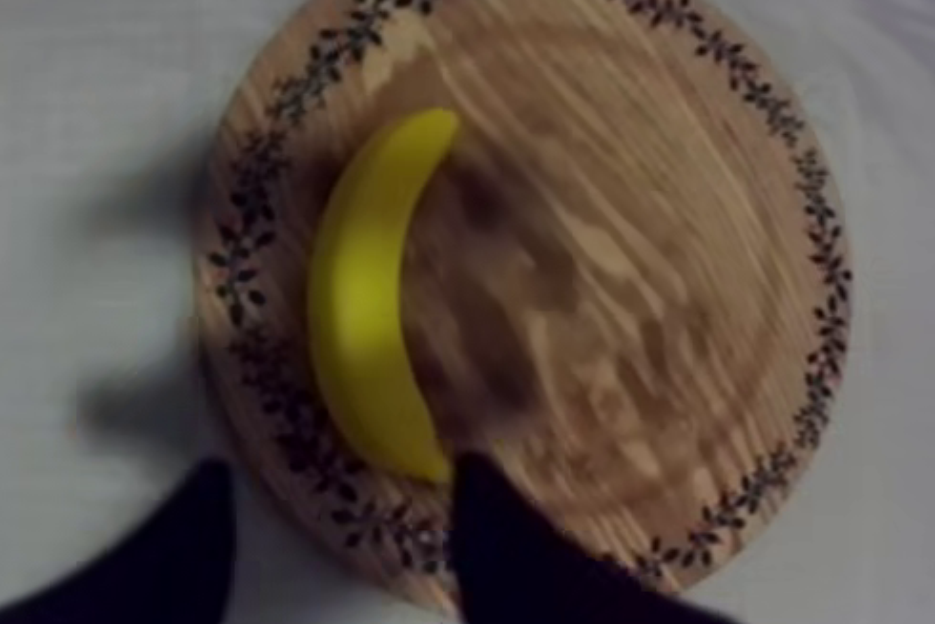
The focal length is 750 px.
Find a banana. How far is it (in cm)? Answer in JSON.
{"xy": [369, 313], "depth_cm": 25.0}
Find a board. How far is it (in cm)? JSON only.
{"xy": [628, 237], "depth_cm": 29.8}
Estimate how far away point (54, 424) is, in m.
0.263
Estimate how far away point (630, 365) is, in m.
0.295
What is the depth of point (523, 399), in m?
0.288
